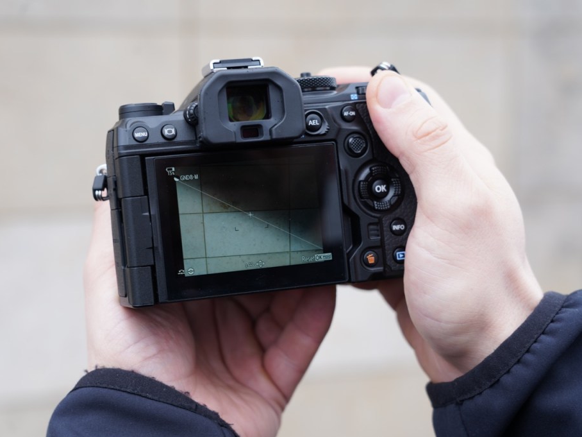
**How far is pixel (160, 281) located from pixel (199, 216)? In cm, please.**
2.9 cm.

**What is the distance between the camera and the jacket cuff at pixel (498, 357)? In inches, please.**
13.9 in.

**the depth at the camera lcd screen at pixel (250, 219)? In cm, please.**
36.2 cm.

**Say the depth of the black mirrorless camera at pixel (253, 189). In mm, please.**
360 mm.

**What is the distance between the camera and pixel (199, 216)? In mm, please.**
356 mm.

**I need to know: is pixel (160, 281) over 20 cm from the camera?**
Yep.

